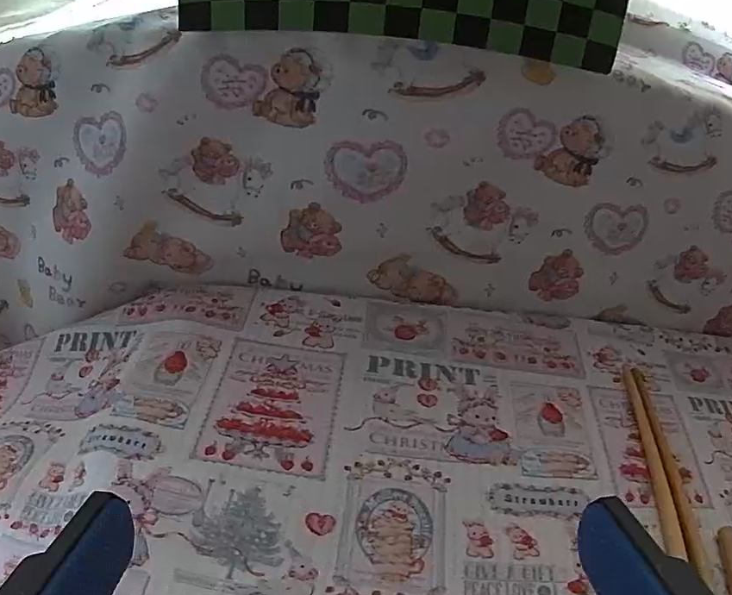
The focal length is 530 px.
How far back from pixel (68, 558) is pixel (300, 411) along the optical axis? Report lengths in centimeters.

Just about 14.5 cm.

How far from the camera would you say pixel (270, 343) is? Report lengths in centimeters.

About 25.2 cm from the camera.

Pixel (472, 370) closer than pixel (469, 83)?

no

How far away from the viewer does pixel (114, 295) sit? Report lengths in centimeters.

The depth is 27.2 cm.

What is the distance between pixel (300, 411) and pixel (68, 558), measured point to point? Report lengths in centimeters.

I get 14.8 cm.

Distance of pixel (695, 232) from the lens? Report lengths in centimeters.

The depth is 25.2 cm.

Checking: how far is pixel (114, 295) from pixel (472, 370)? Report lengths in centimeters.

Approximately 19.6 cm.

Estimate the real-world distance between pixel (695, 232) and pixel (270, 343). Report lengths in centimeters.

That's roughly 23.7 cm.

